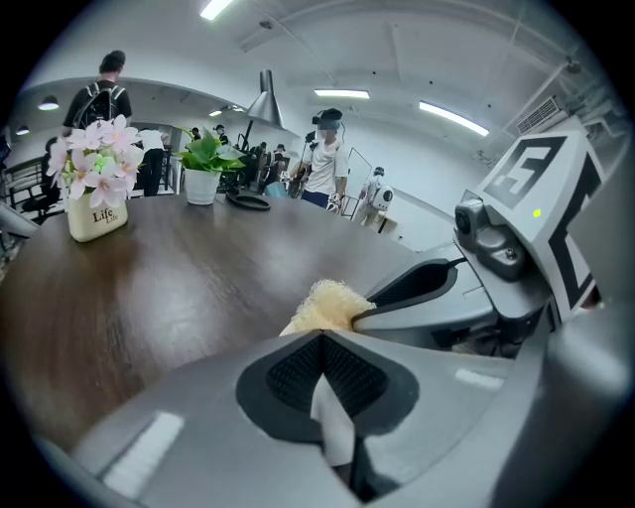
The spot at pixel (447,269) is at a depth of 0.09 m.
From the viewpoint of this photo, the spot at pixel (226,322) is 0.12 m away.
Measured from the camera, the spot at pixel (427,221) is 3.09 m away.
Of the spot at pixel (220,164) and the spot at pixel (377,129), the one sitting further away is the spot at pixel (377,129).
